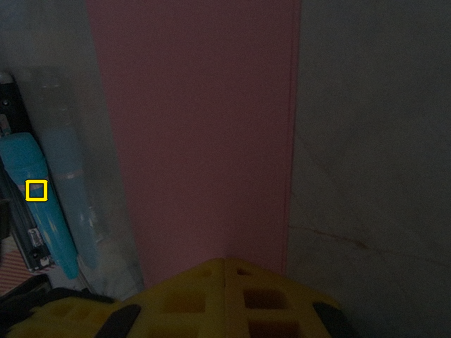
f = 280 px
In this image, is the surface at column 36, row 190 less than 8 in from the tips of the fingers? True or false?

False

